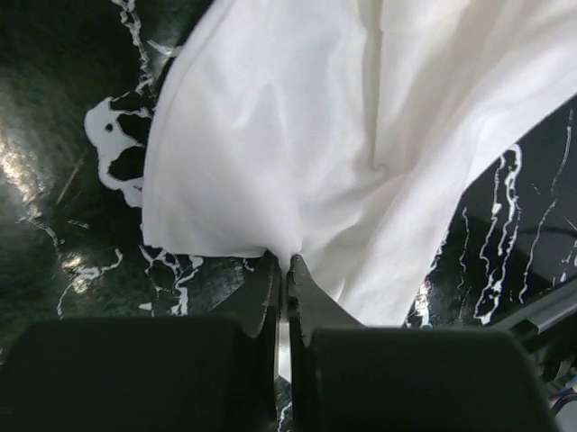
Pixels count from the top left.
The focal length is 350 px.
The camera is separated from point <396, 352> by 1.4 inches.
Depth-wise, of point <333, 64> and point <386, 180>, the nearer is point <333, 64>.
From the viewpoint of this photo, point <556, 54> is 4.6 inches away.
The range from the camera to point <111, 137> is 4.3 inches.
